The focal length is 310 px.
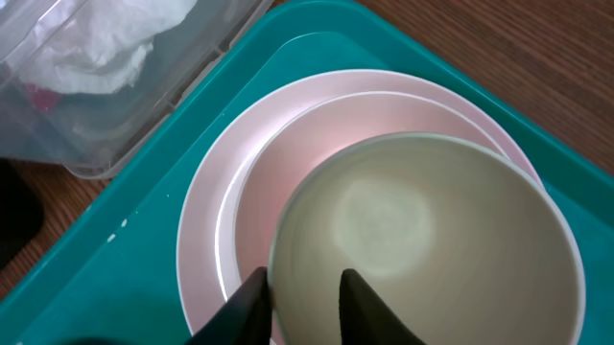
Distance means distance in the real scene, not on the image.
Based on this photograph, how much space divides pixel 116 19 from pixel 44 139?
0.301 ft

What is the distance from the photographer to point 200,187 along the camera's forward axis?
169mm

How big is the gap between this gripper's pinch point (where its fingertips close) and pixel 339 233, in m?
0.033

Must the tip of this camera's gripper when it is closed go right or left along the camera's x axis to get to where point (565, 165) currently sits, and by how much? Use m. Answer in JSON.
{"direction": "right", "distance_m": 0.136}

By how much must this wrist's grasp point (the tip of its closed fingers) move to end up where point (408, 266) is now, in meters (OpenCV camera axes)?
(0.041, 0.002, 0.026)

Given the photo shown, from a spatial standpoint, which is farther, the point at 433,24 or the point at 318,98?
the point at 433,24

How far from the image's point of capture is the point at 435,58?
171 millimetres

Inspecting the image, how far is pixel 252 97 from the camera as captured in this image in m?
0.196

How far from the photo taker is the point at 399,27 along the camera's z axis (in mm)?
195

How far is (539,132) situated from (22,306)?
0.305 metres

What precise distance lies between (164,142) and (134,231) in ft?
0.191

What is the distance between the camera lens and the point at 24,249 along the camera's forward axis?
0.198 metres

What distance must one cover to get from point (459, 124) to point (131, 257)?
20.1cm

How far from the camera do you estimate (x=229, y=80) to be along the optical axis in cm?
19.0

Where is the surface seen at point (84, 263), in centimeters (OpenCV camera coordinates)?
(-13.5, 5.7, 19.0)

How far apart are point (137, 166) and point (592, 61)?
272 mm

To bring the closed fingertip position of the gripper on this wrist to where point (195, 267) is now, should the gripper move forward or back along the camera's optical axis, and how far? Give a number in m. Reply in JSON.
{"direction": "forward", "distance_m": 0.071}

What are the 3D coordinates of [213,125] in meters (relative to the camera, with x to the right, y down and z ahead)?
(-0.057, -0.029, 0.196)

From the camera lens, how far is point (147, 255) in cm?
18.7

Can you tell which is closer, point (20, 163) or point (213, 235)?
point (213, 235)

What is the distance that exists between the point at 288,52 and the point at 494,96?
0.121 m

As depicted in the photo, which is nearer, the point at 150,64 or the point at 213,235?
the point at 213,235

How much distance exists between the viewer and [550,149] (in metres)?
0.161

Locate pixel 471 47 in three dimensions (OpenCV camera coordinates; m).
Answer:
(0.102, -0.075, 0.188)

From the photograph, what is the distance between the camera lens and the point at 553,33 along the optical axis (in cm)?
18.4
